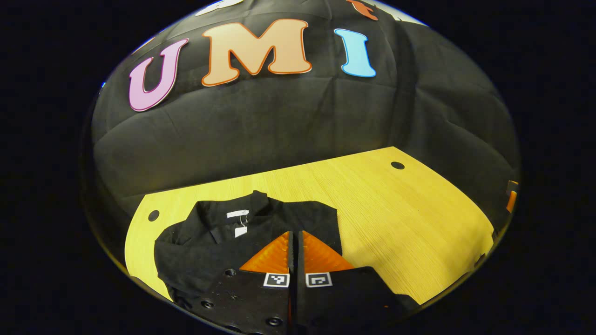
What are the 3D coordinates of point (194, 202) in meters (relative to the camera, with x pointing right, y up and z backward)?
(-0.291, -0.104, -0.332)

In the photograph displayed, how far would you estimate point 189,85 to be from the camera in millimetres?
275

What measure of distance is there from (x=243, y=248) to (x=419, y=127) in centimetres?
87.2

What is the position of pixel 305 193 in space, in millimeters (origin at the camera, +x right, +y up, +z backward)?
(20, -67, -362)

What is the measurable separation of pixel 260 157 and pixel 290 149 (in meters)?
0.105

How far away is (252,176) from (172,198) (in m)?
0.291

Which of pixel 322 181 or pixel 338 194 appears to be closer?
pixel 338 194

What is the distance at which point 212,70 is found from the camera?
27.3 cm

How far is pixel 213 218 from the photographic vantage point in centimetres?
26.6

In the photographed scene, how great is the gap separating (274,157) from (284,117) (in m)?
0.153

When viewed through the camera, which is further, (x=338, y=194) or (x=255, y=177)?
(x=255, y=177)

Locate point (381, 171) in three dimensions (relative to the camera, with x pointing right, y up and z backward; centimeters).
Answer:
(27.1, -0.8, -42.6)

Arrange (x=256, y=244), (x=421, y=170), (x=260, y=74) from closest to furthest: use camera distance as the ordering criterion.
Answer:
(x=256, y=244)
(x=260, y=74)
(x=421, y=170)

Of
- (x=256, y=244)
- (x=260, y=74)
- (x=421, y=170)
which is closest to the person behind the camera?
(x=256, y=244)

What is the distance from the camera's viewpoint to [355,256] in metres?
0.196

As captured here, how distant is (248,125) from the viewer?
1.327ft

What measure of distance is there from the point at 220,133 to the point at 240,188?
0.197 metres

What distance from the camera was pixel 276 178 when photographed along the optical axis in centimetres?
42.9

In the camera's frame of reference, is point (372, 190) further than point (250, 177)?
No

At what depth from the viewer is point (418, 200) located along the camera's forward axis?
0.291 meters

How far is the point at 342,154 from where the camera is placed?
550mm

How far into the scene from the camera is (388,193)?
0.331 metres

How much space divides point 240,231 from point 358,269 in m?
0.234
